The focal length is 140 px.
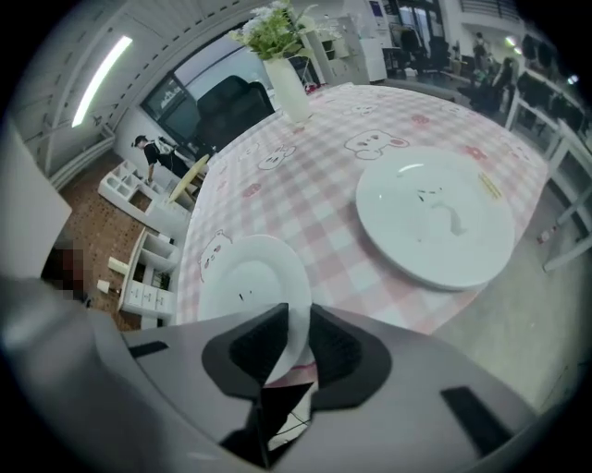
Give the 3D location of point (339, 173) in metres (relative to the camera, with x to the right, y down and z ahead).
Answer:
(0.054, -0.089, 0.178)

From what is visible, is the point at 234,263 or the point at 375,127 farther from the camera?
the point at 375,127

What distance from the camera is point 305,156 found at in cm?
23.4

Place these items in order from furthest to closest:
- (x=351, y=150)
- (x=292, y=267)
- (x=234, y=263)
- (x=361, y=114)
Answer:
(x=361, y=114)
(x=351, y=150)
(x=234, y=263)
(x=292, y=267)

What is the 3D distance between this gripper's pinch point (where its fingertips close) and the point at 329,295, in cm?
3.4

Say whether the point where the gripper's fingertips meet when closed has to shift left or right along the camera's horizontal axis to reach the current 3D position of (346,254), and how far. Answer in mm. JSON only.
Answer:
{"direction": "right", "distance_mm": 50}

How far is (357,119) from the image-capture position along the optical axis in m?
0.236

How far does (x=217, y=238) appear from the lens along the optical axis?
0.732 ft

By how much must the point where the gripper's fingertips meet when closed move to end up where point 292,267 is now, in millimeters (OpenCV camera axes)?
(1, -26, 21)

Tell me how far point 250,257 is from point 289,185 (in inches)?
4.91

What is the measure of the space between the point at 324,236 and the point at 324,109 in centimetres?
43.4

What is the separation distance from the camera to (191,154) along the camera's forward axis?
263.1 centimetres

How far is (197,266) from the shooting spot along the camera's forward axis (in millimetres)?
214

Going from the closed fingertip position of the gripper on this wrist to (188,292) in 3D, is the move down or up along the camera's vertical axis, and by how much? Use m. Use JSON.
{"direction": "down", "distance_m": 0.041}

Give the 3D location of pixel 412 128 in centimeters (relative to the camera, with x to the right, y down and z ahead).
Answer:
(19.4, -18.8, 16.4)

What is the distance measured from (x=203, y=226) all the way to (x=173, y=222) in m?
3.283

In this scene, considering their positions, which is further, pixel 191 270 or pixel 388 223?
pixel 191 270

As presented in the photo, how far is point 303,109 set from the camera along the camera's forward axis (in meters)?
0.304

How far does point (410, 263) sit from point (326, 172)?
0.522 ft

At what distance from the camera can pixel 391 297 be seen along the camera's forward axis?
0.091 metres

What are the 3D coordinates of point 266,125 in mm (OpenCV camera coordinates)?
(-126, -437, 448)

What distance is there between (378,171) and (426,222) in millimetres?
76

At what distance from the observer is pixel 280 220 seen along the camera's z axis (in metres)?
0.178

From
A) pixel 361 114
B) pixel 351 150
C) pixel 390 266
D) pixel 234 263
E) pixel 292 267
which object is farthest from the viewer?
pixel 361 114

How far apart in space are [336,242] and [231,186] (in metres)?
0.287

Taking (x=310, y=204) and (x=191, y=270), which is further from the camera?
(x=191, y=270)

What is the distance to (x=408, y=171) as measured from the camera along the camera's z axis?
0.398ft
